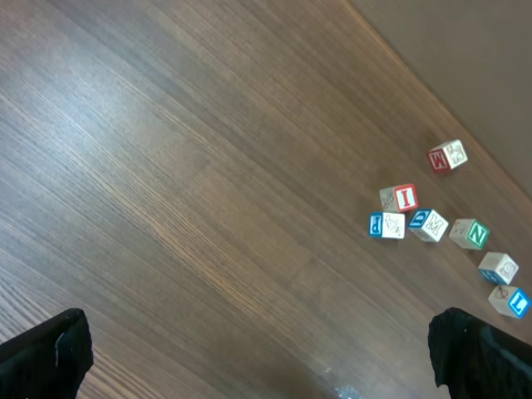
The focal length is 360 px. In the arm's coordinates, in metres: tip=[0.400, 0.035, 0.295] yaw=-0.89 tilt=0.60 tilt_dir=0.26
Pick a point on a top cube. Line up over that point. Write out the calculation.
Top cube: pixel (447, 155)
Where the gripper would land: (189, 254)
Offset right in the image ≈ 0.317 m
Offset up in the image ≈ 0.126 m
Image right, in the arm's axes = (cos(yaw), sin(yaw)) = (cos(-0.89), sin(-0.89)) = (0.629, -0.777)
Image up, in the arm's axes = (-sin(yaw), cos(yaw)) = (0.777, 0.629)
Move = offset right · image right + offset up · image up = 0.317 · (0.629, -0.777) + 0.126 · (0.777, 0.629) = (0.297, -0.167) m
New position = tip + move = (0.400, 0.035) + (0.297, -0.167) = (0.697, -0.132) m
Length of the move = √(0.297² + (-0.167)²) = 0.341 m
Lined up to begin with (within 0.02 m)? 0.341 ≥ 0.02, so no
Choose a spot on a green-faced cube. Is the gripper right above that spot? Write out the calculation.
Green-faced cube: pixel (469, 234)
Where the gripper would land: (189, 254)
Offset right in the image ≈ 0.349 m
Offset up in the image ≈ 0.025 m
Image right, in the arm's axes = (cos(yaw), sin(yaw)) = (cos(-0.89), sin(-0.89)) = (0.629, -0.777)
Image up, in the arm's axes = (-sin(yaw), cos(yaw)) = (0.777, 0.629)
Move = offset right · image right + offset up · image up = 0.349 · (0.629, -0.777) + 0.025 · (0.777, 0.629) = (0.239, -0.255) m
New position = tip + move = (0.400, 0.035) + (0.239, -0.255) = (0.639, -0.220) m
Length of the move = √(0.239² + (-0.255)²) = 0.349 m
Lined up (within 0.02 m)? 0.349 ≥ 0.02, so no
